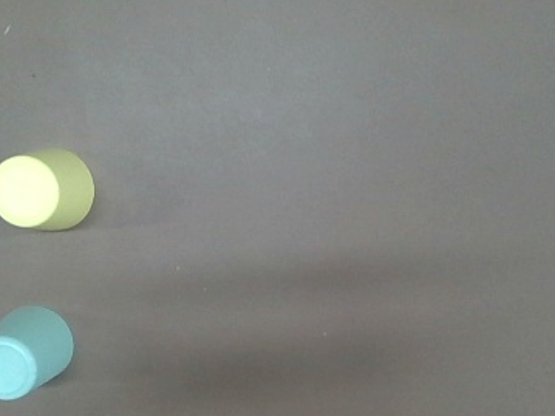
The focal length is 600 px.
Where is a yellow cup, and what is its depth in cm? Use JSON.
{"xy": [44, 187], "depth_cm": 47.4}
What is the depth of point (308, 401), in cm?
59.3
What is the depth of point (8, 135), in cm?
54.5
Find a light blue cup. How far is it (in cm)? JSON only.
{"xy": [27, 350], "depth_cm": 50.0}
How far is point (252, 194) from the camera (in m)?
0.55
